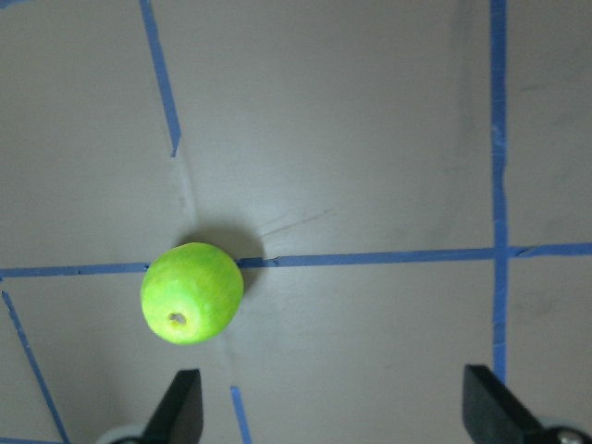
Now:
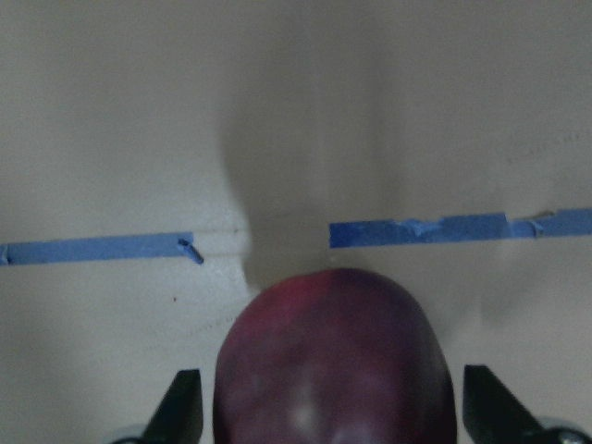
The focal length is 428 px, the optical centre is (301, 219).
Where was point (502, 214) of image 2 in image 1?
[260, 257]
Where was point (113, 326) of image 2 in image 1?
[119, 302]
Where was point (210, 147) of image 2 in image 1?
[154, 230]
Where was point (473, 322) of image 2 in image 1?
[260, 302]
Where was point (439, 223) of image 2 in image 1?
[239, 260]
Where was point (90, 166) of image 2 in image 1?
[111, 236]
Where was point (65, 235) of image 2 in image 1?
[101, 262]
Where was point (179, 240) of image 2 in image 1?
[145, 265]
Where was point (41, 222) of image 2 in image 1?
[92, 257]
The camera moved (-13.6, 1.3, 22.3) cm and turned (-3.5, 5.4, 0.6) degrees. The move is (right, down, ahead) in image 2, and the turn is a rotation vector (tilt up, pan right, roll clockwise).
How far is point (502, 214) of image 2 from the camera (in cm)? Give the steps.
In image 1: (260, 257)
Lens distortion: small
Corrected for the turn = (260, 257) rotated by (3.5, -5.4, -0.6) degrees = (219, 232)
Parallax in x = 219 - 502 = -283 px
Pixels from centre = 219 - 301 = -82 px
Depth = (focal length × move right - pixels from centre × move ahead) / parallax = (428 × (-13.6) - (-82) × 22.3) / (-283) = (-5820.8 - (-1828.6)) / (-283) = -3992.2 / (-283) = 14.1 cm
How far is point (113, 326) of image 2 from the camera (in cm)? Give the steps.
In image 1: (119, 302)
Lens distortion: small
Corrected for the turn = (119, 302) rotated by (3.5, -5.4, -0.6) degrees = (72, 280)
Parallax in y = 280 - 326 = -46 px
Pixels from centre = 280 - 219 = 61 px
Depth = (focal length × move down - pixels from centre × move ahead) / parallax = (428 × 1.3 - 61 × 22.3) / (-46) = (556.4 - 1360.3) / (-46) = -803.9 / (-46) = 17.5 cm
